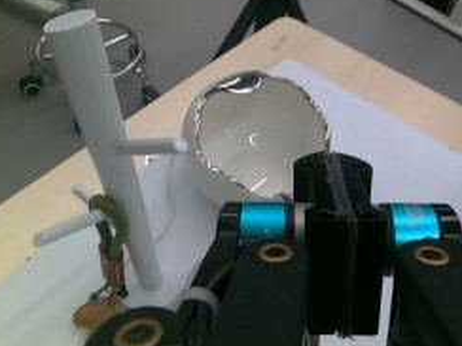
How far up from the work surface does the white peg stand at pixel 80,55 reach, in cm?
Approx. 25.9cm
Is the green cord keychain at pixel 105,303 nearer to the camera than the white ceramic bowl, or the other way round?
The green cord keychain
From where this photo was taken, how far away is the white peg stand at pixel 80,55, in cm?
Approx. 16.0cm
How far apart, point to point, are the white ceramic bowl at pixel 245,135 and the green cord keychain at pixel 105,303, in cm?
Approx. 19.2cm
